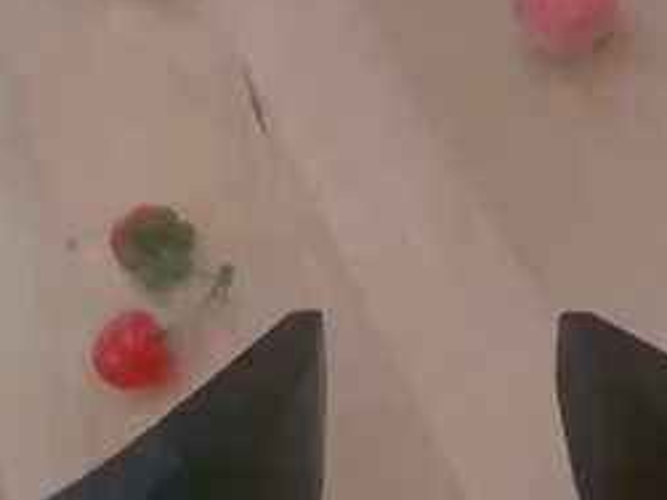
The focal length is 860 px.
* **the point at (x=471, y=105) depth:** 11 inches.
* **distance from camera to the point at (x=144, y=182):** 13 inches.
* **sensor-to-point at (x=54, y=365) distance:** 13 inches.
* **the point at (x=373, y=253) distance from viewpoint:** 11 inches.
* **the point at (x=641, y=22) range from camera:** 11 inches.
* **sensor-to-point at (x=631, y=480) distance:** 3 inches.
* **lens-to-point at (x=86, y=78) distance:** 15 inches.
